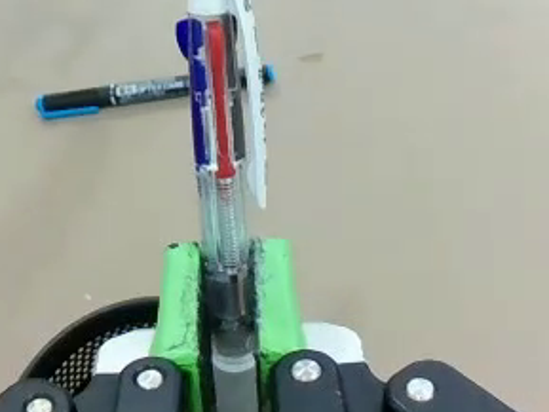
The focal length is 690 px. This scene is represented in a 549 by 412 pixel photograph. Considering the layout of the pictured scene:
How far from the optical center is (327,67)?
0.356 metres

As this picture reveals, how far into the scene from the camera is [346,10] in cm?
37.7

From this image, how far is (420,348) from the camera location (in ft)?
0.885

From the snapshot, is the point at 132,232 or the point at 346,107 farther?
the point at 346,107

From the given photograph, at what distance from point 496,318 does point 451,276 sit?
0.088 ft

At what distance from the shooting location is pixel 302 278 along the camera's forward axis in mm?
294

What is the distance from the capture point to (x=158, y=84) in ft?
1.155

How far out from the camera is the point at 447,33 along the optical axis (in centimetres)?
35.8

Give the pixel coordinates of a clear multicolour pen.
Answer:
(225, 90)

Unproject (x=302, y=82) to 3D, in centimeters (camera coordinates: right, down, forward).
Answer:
(1.5, -6.4, 35.3)

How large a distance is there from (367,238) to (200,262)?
0.579 ft

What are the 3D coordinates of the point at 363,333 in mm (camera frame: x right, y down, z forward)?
(37, 52, 277)

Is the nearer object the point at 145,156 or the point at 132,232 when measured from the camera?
the point at 132,232

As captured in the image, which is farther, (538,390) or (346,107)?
(346,107)

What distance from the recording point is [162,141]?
1.126 ft

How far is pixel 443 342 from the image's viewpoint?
270 mm

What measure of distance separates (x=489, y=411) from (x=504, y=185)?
9.05 inches

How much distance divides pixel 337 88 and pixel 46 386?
27.5 cm
